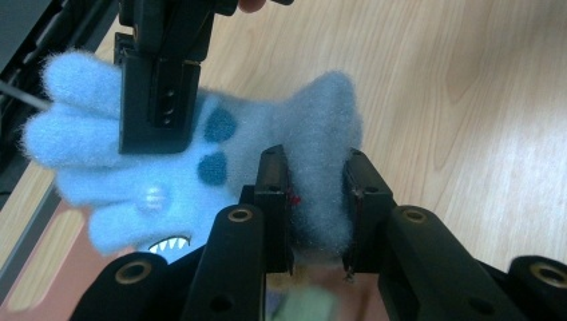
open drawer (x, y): Not visible
the point at <336, 55> distance from the point at <141, 79> (cm): 23
